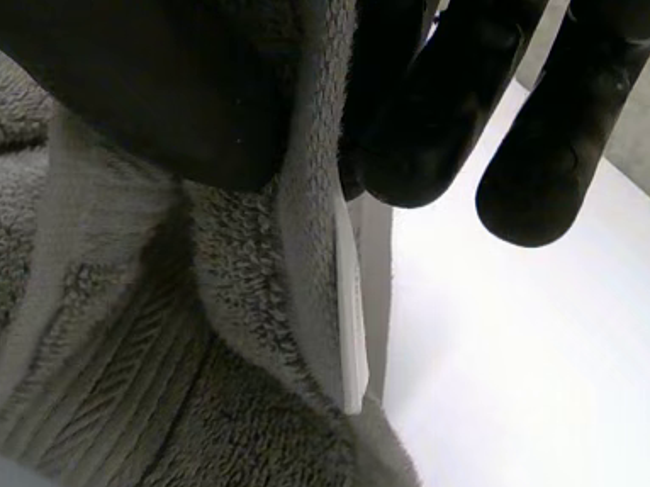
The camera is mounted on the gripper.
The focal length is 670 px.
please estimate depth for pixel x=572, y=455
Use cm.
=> approx. 27.4 centimeters
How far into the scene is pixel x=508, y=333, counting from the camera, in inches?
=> approx. 12.4 inches
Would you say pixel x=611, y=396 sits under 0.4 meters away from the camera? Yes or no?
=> yes
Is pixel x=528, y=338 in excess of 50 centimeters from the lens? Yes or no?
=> no
